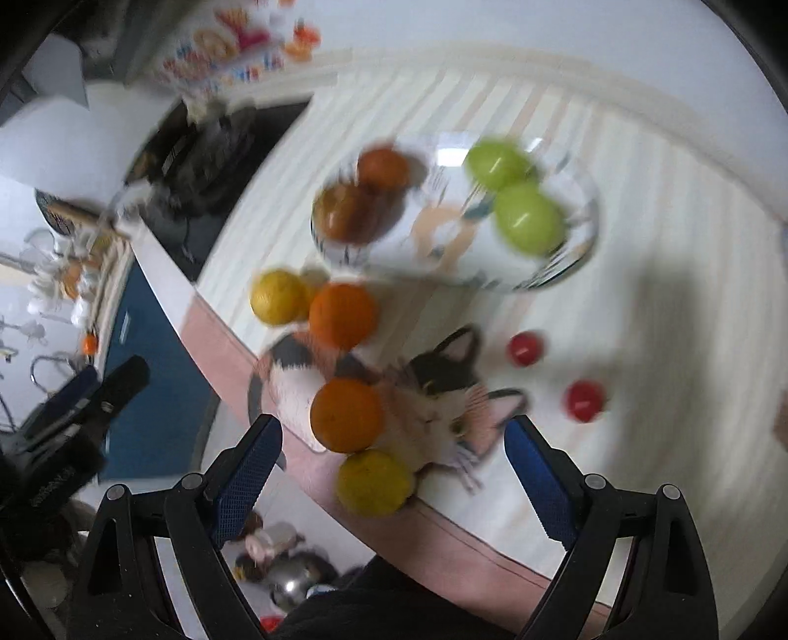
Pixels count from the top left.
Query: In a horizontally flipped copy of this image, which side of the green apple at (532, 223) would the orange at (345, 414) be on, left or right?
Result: right
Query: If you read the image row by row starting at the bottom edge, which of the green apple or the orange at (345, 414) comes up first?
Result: the orange
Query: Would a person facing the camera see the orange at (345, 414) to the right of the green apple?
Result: yes
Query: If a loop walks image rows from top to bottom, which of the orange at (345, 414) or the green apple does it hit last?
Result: the orange
